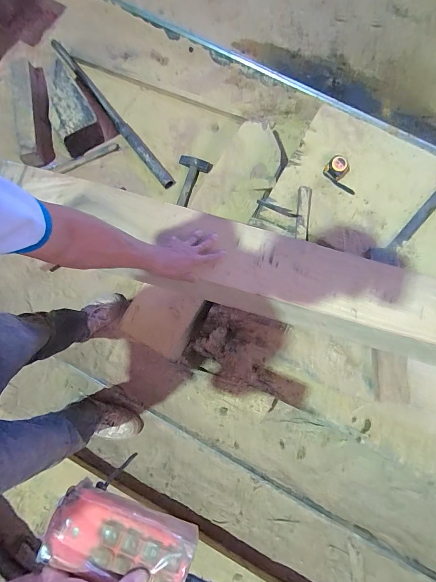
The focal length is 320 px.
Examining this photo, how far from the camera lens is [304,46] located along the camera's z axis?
1.685 meters

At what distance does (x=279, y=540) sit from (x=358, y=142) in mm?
1464

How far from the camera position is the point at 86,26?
1.620 m

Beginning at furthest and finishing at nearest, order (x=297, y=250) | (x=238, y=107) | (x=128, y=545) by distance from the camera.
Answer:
(x=238, y=107) → (x=297, y=250) → (x=128, y=545)

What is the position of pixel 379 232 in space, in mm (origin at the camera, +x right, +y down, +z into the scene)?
(541, -195, 1056)

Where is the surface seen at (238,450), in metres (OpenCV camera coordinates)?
(0.076, 0.598, 1.187)

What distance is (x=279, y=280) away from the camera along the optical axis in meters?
0.706

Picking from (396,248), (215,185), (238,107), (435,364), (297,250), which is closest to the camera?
(297,250)

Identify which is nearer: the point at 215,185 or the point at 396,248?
the point at 396,248

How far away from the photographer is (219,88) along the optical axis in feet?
5.200

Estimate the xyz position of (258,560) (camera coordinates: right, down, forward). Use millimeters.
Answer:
(142, 956, 1121)

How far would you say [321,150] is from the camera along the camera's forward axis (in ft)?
3.682

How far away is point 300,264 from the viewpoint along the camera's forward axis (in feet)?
2.331

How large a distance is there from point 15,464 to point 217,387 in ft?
2.096

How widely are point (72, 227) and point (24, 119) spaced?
138.8 cm

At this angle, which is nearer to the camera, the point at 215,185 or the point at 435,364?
the point at 435,364

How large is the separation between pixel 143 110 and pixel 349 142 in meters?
0.967

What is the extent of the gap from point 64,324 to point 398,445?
3.782 feet

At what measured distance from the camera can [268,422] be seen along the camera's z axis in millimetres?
1234

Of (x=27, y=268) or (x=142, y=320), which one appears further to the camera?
(x=27, y=268)

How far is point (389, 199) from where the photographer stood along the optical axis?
1.090 metres

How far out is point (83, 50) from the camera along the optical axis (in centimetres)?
162.3

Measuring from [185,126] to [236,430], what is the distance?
4.506ft
